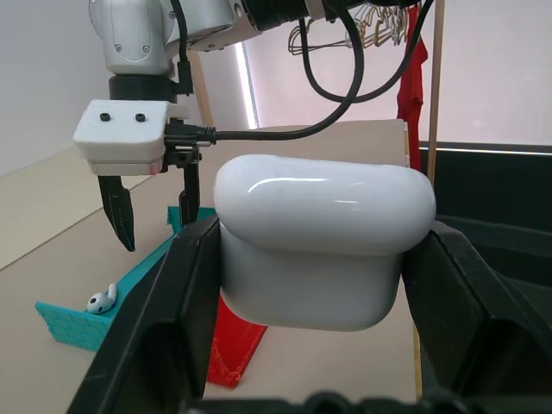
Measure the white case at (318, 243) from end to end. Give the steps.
True size ≈ 4.5 cm
Opposite edges: (221, 236), (406, 251)
Apparent size = √((406 − 221)² + (251 − 236)²) = 186 px
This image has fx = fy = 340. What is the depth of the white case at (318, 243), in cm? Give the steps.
Distance = focal length × true size ÷ apparent size = 340 × 4.5 ÷ 186 = 8.2 cm
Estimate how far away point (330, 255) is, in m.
0.08
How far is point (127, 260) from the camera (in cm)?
31.3
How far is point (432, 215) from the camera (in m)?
0.07
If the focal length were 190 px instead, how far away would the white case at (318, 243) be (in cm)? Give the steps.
Distance = focal length × true size ÷ apparent size = 190 × 4.5 ÷ 186 = 4.6 cm
